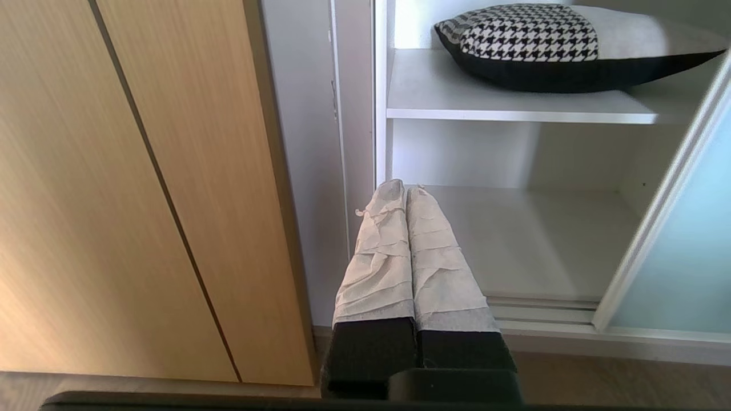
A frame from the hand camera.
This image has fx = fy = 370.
Q1. Can you tell how far the spot at pixel (567, 186) is from the camera? Measure in centimetres. No need to be exact. Just the number.
A1. 118

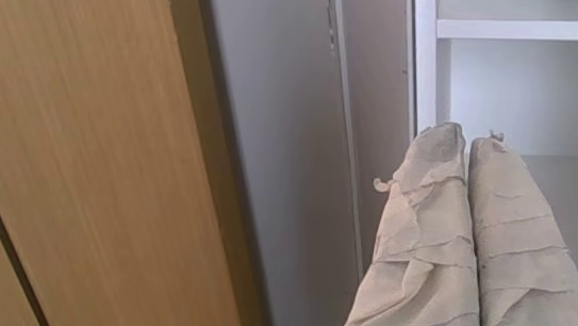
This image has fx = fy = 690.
Q2. Can you tell how far the spot at pixel (240, 310) is from the camera? Measure in centimetres. No need to be exact. Just the number.
A2. 51

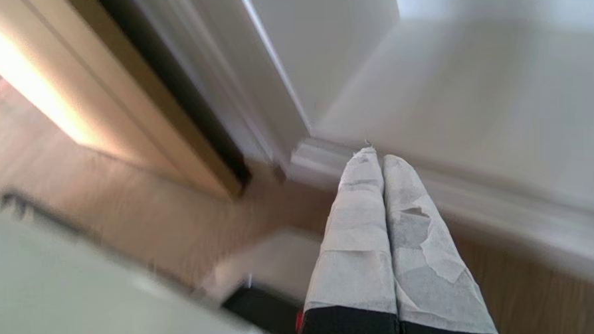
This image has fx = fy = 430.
Q3. Can you tell how far the spot at pixel (468, 46) is from the camera? Measure in centimetres. No need to be exact. Just the number.
A3. 105

